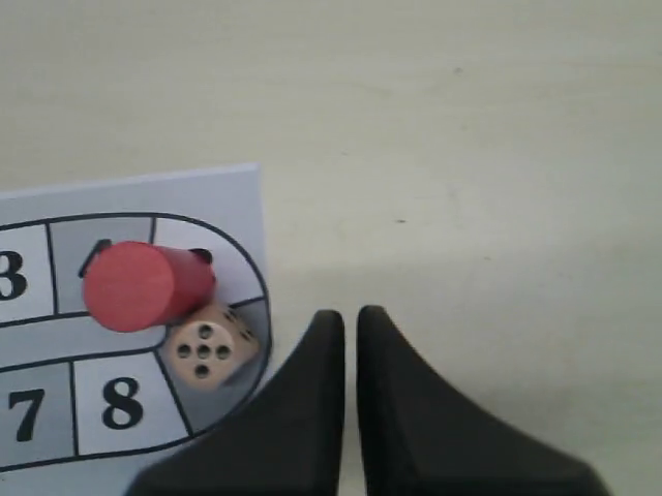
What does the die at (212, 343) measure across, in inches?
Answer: I'd say 1.4 in.
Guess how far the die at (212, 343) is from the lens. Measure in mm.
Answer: 213 mm.
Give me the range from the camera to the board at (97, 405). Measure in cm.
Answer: The board at (97, 405) sits about 24.0 cm away.
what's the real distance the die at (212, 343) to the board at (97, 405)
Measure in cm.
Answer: Approximately 7.4 cm.
